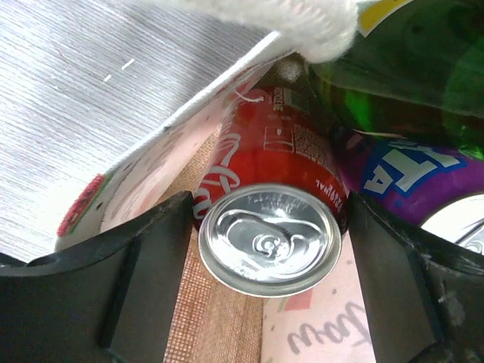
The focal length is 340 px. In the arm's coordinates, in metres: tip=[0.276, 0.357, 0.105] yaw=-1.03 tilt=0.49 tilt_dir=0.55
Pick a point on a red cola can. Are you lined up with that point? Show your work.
Red cola can: at (274, 150)
Spot straight below the gripper: (268, 198)
Error right in the picture ≈ 0.002 m
Error up in the picture ≈ 0.025 m
Picture right, in the arm's axes = (cos(yaw), sin(yaw)) = (cos(-1.03), sin(-1.03)) = (0.515, -0.857)
Picture up, in the arm's axes = (-sin(yaw), cos(yaw)) = (0.857, 0.515)
Move = error right * picture right + error up * picture up = 0.002 * (0.515, -0.857) + 0.025 * (0.857, 0.515) = (0.022, 0.011) m
New position = tip + move = (0.276, 0.357) + (0.022, 0.011) = (0.298, 0.368) m
Length of the move = sqrt(0.022^2 + 0.011^2) = 0.025 m
Lined up (within 0.02 m)? 0.025 >= 0.02, so no
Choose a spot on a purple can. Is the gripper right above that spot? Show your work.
Purple can: at (418, 180)
Spot straight below the gripper: (268, 198)
Error right in the picture ≈ 0.056 m
Error up in the picture ≈ 0.017 m
Picture right, in the arm's axes = (cos(yaw), sin(yaw)) = (cos(-1.03), sin(-1.03)) = (0.515, -0.857)
Picture up, in the arm's axes = (-sin(yaw), cos(yaw)) = (0.857, 0.515)
Move = error right * picture right + error up * picture up = 0.056 * (0.515, -0.857) + 0.017 * (0.857, 0.515) = (0.043, -0.039) m
New position = tip + move = (0.276, 0.357) + (0.043, -0.039) = (0.319, 0.318) m
Length of the move = sqrt(0.043^2 + (-0.039)^2) = 0.058 m
Lined up (within 0.02 m)? 0.058 >= 0.02, so no
